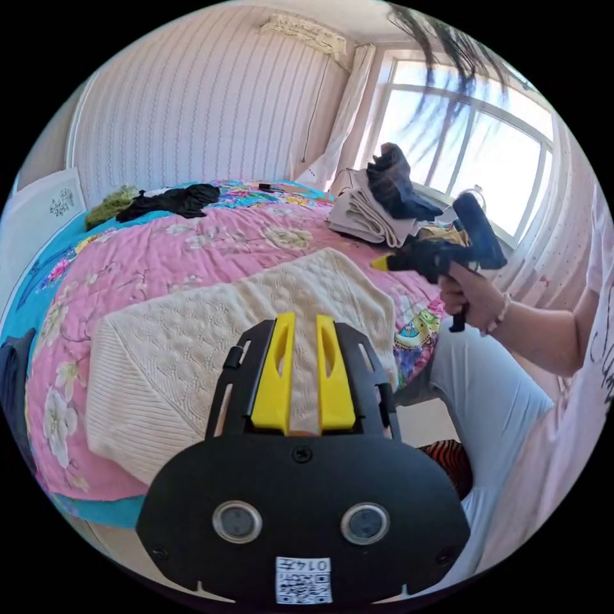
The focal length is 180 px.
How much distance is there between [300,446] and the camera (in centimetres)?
4.8

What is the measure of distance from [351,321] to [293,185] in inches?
80.31

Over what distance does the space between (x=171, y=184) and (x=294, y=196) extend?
1.425 metres

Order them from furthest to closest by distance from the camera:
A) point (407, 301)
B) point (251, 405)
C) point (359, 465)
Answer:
point (407, 301) → point (251, 405) → point (359, 465)

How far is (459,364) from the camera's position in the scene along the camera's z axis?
1.112 ft

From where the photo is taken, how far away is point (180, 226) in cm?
53.4

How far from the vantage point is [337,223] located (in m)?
0.728

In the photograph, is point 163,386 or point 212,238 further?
point 212,238

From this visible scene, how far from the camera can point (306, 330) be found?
304mm

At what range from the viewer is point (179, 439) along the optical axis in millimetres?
145

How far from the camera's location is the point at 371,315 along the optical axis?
14.39 inches

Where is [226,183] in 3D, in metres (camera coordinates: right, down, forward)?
(-0.804, -1.240, 1.352)

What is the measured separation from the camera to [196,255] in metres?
0.421

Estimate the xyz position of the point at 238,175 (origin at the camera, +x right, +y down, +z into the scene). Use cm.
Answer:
(-85.1, -162.1, 165.2)

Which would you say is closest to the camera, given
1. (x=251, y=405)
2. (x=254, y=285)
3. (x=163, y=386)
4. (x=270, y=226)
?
(x=251, y=405)

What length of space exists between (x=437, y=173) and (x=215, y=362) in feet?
8.217

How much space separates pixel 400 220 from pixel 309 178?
6.606 ft

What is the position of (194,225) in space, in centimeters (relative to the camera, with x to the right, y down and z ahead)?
(-44.3, -33.5, 55.7)

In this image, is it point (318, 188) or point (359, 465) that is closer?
point (359, 465)

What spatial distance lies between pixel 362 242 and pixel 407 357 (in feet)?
1.684

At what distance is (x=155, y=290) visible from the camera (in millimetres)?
284

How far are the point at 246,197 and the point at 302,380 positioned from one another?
4.004 ft

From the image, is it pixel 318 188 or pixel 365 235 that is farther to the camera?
pixel 318 188
